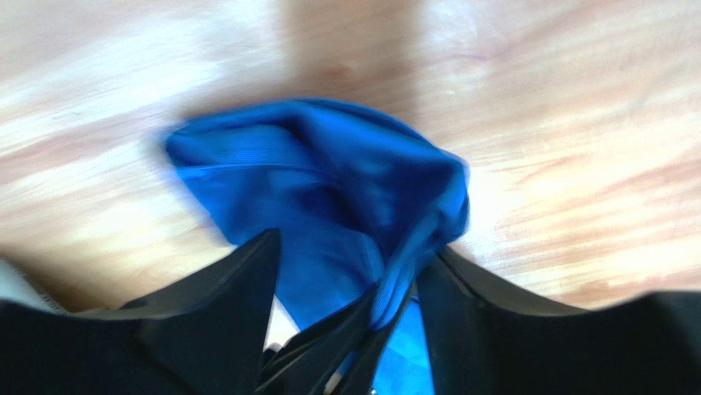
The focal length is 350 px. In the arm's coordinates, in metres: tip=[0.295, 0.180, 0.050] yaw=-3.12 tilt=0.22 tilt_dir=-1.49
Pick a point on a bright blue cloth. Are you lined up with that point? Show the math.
Bright blue cloth: pixel (312, 168)
Going straight down, the gripper lands at: (345, 198)
Offset right in the picture ≈ -0.016 m
Offset up in the picture ≈ 0.013 m
Picture right, in the arm's axes = (cos(yaw), sin(yaw)) = (cos(-3.12), sin(-3.12)) = (-1.000, -0.022)
Picture up, in the arm's axes = (-sin(yaw), cos(yaw)) = (0.022, -1.000)
Move = offset right × picture right + offset up × picture up = -0.016 × (-1.000, -0.022) + 0.013 × (0.022, -1.000) = (0.016, -0.013) m
New position = tip + move = (0.295, 0.180) + (0.016, -0.013) = (0.311, 0.167) m
Length of the move = √(0.016² + (-0.013)²) = 0.021 m
Lined up (within 0.02 m)? 0.021 ≥ 0.02, so no
